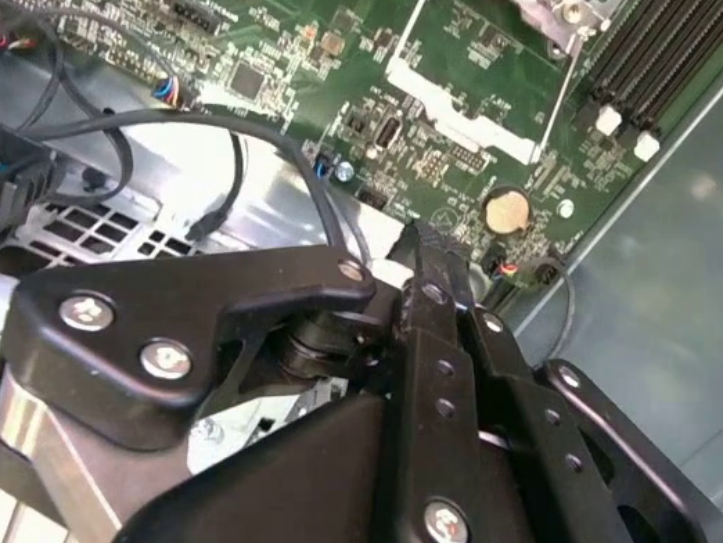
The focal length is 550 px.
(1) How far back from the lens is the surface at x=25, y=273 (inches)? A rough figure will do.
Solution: Relative to the camera, the surface at x=25, y=273 sits at a depth of 8 in.
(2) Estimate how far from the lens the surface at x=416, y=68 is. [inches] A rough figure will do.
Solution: Seen from the camera, the surface at x=416, y=68 lies at a depth of 9 in.
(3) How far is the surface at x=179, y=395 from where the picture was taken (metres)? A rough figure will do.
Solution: Seen from the camera, the surface at x=179, y=395 lies at a depth of 0.07 m.
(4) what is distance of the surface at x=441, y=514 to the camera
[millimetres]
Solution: The camera sees the surface at x=441, y=514 at a depth of 62 mm.
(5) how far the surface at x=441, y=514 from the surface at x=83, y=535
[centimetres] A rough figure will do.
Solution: A straight line from the surface at x=441, y=514 to the surface at x=83, y=535 would be 4 cm long.
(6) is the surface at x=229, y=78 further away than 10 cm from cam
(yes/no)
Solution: Yes
